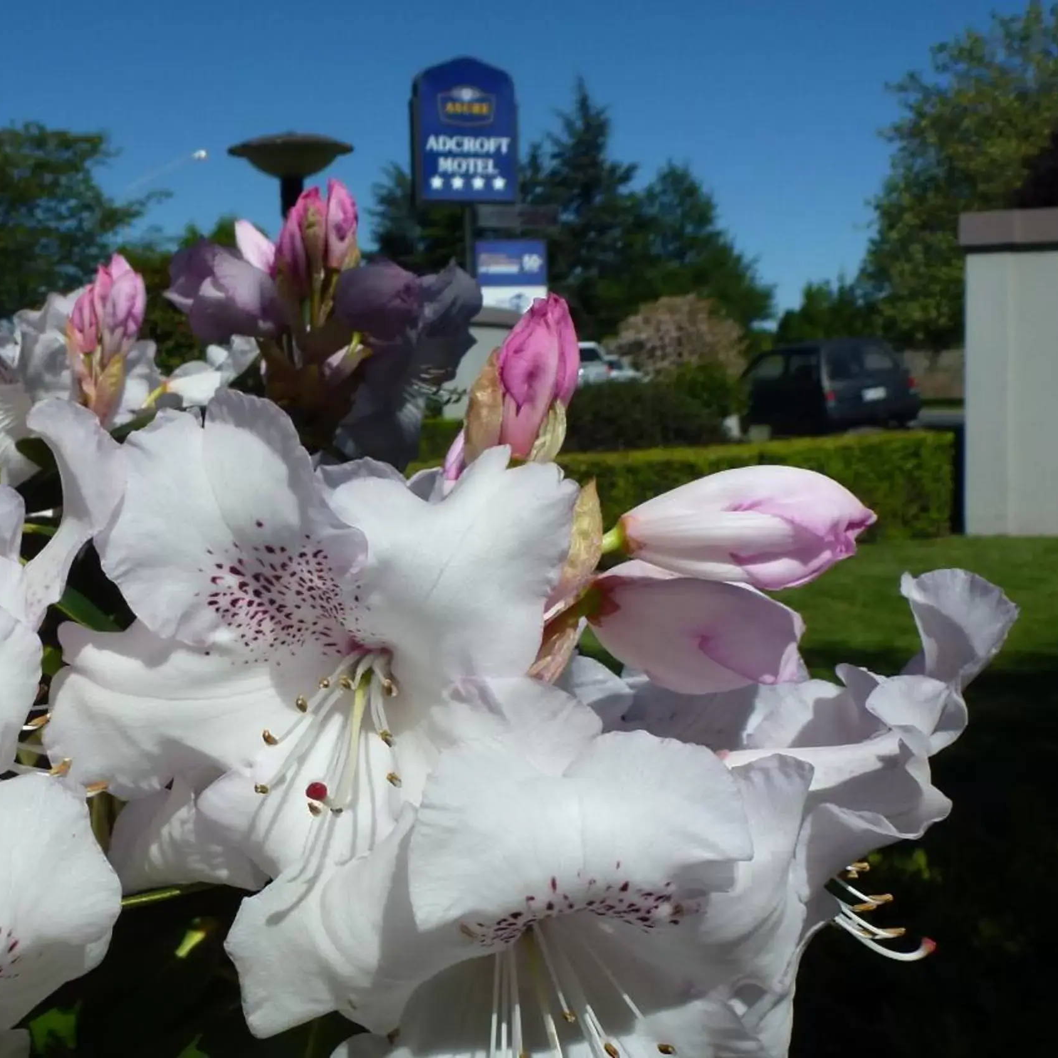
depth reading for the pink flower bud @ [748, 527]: 42.3 centimeters
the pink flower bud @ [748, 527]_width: 2.1 centimeters
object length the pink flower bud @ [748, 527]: 4.6 centimeters
